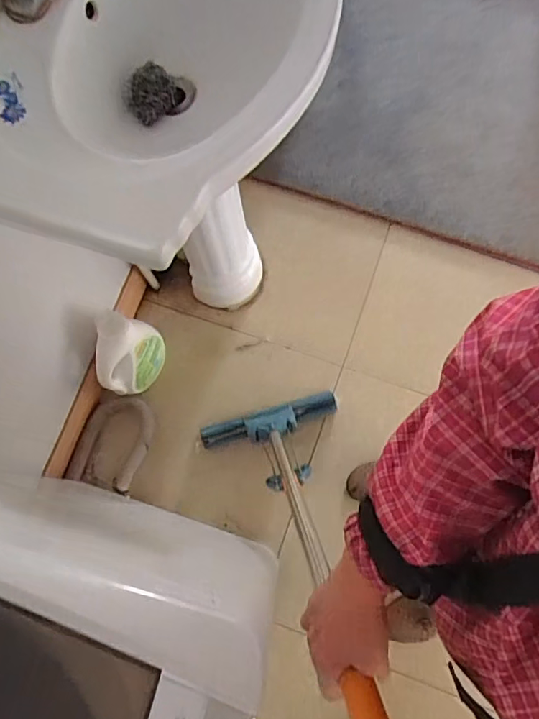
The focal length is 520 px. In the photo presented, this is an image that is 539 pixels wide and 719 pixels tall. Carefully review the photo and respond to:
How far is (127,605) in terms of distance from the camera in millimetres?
406

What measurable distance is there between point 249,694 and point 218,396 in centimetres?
95.2

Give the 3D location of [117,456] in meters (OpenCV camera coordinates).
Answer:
(-0.366, 0.233, 1.258)

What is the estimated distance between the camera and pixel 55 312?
1.19 meters

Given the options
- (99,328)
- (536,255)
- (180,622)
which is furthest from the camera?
(536,255)

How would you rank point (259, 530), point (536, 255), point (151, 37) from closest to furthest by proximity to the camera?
1. point (151, 37)
2. point (259, 530)
3. point (536, 255)

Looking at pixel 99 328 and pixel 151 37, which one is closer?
pixel 151 37

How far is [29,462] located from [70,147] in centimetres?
78.2

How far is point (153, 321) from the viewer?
135.0 centimetres

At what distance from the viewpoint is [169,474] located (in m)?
1.26

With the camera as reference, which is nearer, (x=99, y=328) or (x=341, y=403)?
(x=99, y=328)

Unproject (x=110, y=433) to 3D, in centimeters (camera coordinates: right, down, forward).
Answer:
(-38.4, 18.0, 126.0)

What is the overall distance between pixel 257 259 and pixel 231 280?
0.13 metres

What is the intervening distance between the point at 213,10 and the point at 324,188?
0.66 meters

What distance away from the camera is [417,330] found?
1406 millimetres

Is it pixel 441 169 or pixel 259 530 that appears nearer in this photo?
pixel 259 530

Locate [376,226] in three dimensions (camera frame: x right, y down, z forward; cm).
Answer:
(29.8, -37.0, 144.8)

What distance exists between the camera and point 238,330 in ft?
4.55

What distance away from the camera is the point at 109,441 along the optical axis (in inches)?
49.46

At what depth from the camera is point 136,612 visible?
0.40 metres

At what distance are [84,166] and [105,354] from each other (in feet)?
1.92

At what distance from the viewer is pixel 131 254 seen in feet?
1.87

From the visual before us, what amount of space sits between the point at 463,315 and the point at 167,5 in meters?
1.00
